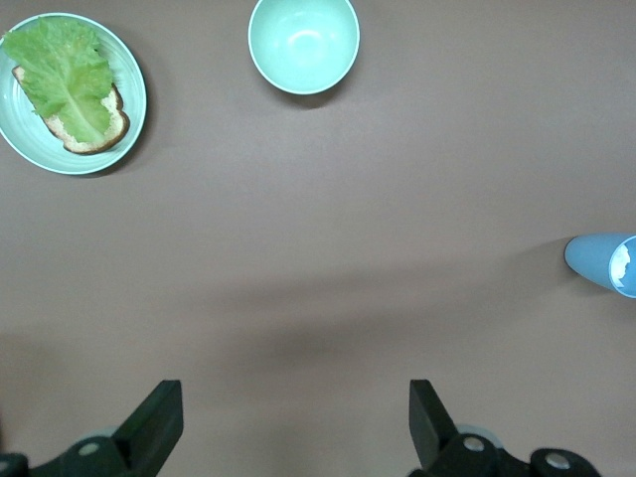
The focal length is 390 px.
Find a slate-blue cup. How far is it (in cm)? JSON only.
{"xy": [600, 264], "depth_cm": 47.6}
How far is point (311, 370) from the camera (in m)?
0.568
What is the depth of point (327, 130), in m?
0.518
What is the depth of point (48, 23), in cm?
46.1
